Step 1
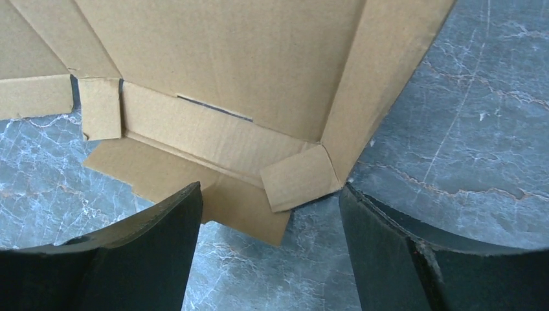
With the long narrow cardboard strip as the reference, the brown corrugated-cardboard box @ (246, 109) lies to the right in the picture.
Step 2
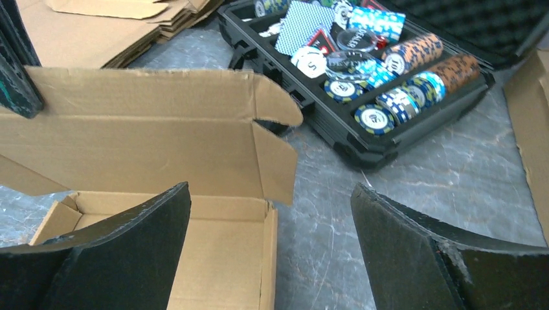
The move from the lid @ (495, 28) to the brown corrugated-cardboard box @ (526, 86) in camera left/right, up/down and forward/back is 4.8 centimeters right, 6.6 centimeters down and 1.1 centimeters forward.
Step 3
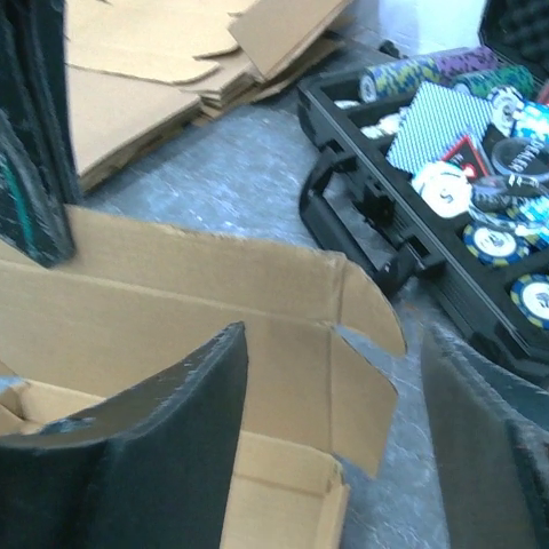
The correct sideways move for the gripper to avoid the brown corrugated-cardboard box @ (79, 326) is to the right.
